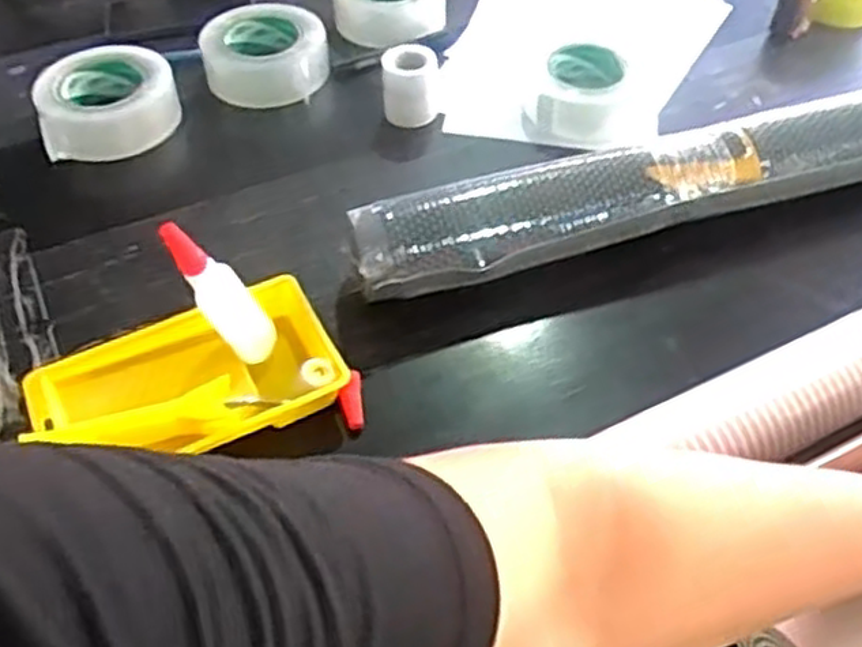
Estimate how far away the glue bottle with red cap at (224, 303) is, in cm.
64.2
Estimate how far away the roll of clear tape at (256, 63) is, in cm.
94.5
